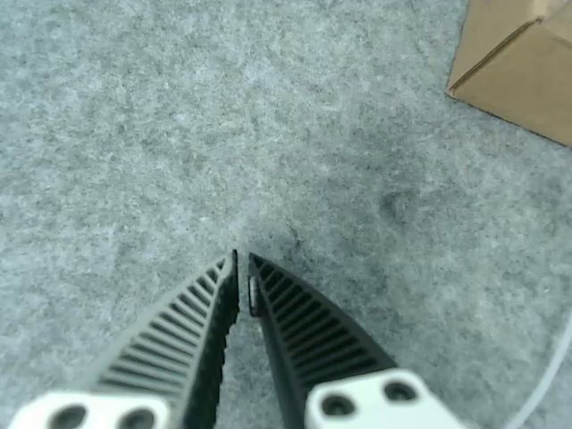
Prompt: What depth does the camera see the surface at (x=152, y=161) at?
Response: 0.158 meters

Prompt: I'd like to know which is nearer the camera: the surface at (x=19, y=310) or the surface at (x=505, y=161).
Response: the surface at (x=19, y=310)

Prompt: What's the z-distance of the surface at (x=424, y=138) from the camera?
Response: 0.172 meters

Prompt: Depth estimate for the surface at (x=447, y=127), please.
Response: 0.175 meters

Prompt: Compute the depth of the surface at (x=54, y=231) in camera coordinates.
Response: 0.149 meters

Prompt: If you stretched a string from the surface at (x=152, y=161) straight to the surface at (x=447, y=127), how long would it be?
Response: 0.124 meters

